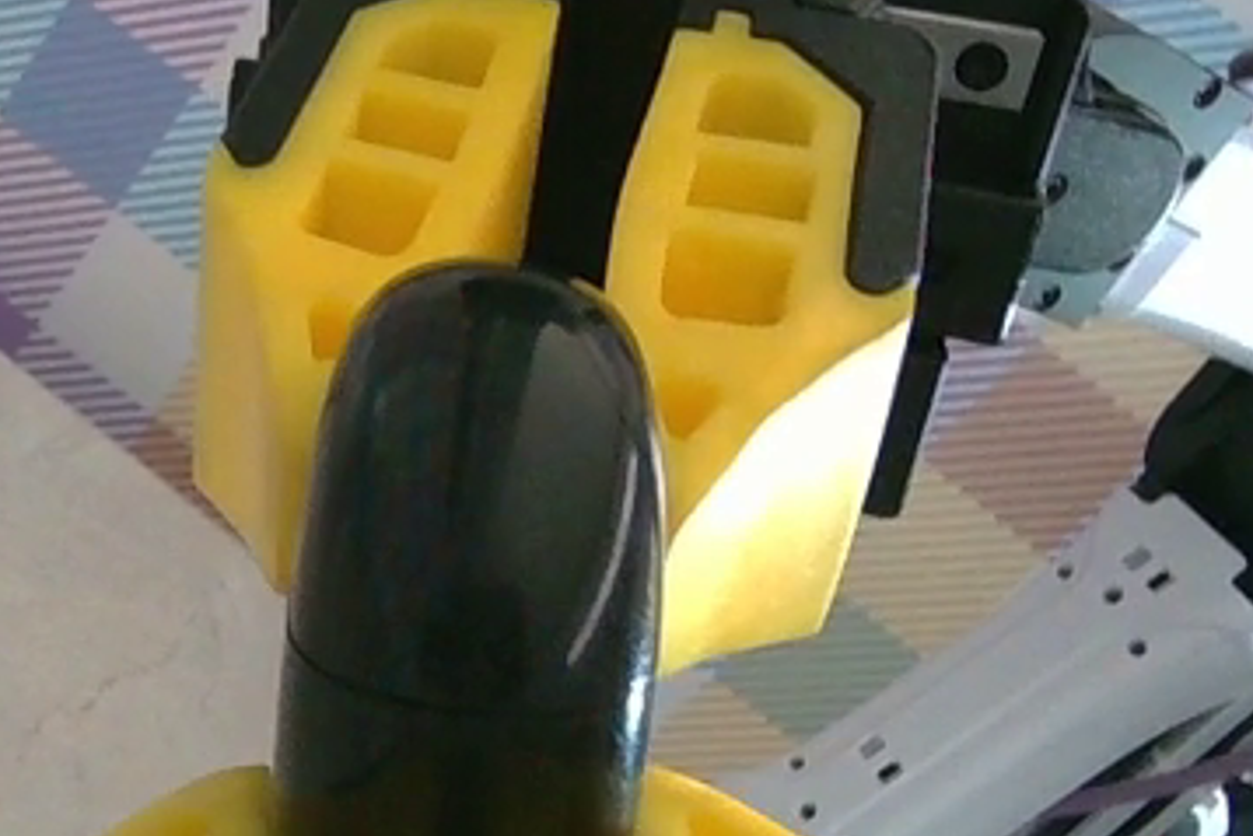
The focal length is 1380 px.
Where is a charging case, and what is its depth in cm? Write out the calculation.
Position in the image: (477, 627)
Endpoints: (288, 642), (654, 680)
Span in the image = √((654 − 288)² + (680 − 642)²) = 368 px
Real span ≈ 1.9 cm
Distance = focal length × real span ÷ span in the image = 1380 × 1.9 ÷ 368 = 7.1 cm
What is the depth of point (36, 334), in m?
0.822
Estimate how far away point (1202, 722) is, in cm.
44.6
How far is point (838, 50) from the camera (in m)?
0.135
